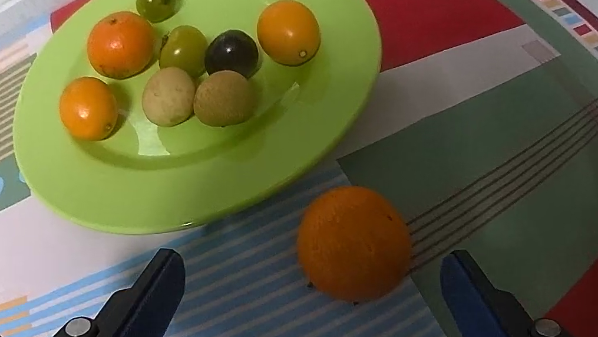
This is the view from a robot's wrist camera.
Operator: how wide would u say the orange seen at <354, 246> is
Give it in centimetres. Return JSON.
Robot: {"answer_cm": 3.6}
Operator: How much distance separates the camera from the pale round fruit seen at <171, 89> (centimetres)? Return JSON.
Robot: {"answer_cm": 15.3}
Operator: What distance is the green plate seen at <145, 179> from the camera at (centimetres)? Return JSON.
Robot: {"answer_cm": 14.4}
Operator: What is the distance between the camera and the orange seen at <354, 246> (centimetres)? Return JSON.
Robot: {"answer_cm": 10.8}
